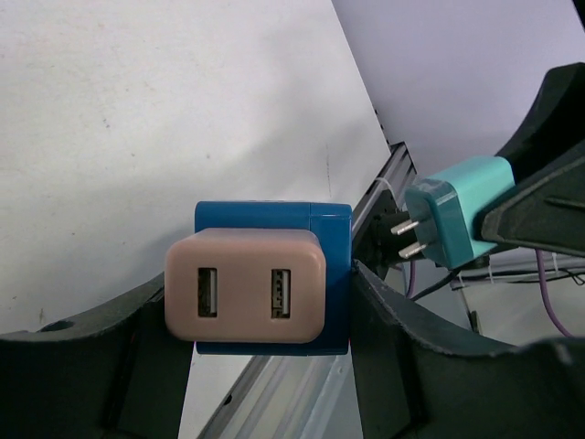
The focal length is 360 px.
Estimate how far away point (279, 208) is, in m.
0.131
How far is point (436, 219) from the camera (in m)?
0.163
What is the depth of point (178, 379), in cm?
11.5
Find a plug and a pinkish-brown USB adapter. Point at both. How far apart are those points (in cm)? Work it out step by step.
Plug: pixel (443, 203), depth ≈ 15.8 cm
Pinkish-brown USB adapter: pixel (247, 285), depth ≈ 8.7 cm
Difference in the image plane ≈ 8.2 cm
Depth difference = 15.8 - 8.7 = 7.1 cm
Distance = √(difference in the image plane² + depth difference²) = √(8.2² + 7.1²) = 10.8 cm
